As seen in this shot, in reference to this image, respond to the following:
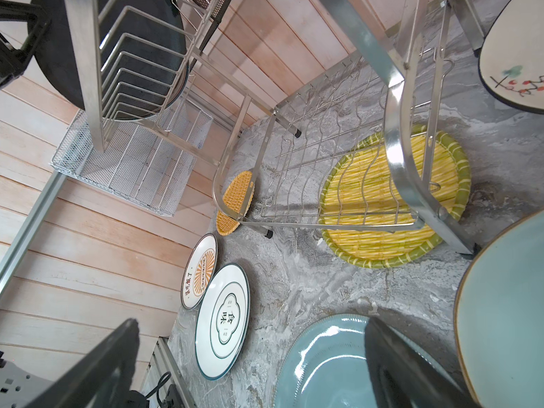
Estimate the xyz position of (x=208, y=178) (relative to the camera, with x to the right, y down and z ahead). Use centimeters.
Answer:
(-23.8, -9.0, 83.8)

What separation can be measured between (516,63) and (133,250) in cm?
84.7

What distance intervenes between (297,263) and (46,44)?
1.415 feet

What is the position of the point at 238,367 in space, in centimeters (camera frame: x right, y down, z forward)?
(-5.9, 26.3, 40.0)

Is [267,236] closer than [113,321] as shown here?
Yes

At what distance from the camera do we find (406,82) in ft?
0.551

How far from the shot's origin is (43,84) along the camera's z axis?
0.567m

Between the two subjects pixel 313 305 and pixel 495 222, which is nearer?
pixel 495 222

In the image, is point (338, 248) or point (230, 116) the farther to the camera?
point (230, 116)

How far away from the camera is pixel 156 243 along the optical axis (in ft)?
2.388

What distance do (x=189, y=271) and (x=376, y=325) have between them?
0.688 metres

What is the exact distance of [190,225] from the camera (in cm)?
79.5

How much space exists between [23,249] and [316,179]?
2.331ft

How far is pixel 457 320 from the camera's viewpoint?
8.04 inches

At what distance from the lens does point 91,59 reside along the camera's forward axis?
0.411 ft

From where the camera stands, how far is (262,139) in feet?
2.291

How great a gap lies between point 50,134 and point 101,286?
1.386 ft

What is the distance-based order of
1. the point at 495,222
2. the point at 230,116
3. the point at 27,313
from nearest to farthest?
the point at 495,222
the point at 27,313
the point at 230,116

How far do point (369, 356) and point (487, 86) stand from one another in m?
0.296

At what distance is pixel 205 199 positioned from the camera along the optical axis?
2.722 ft

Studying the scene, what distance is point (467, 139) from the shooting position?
27.2cm

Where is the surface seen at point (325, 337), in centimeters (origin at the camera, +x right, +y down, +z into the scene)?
(6.2, 14.8, 28.5)

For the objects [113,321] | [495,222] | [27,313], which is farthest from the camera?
[113,321]
